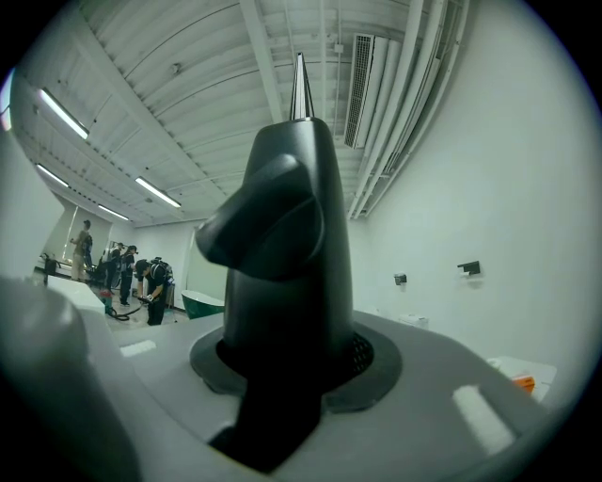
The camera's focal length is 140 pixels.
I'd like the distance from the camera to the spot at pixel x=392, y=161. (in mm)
Around 1545 millimeters.

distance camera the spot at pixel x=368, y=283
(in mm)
It's 2551 millimeters away.

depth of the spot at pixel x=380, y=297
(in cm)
222.3 centimeters, roughly.

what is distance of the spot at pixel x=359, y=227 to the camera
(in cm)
Depth: 296.7 centimeters.

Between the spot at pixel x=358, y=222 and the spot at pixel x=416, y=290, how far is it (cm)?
191.6 centimeters

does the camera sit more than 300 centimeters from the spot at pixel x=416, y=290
No

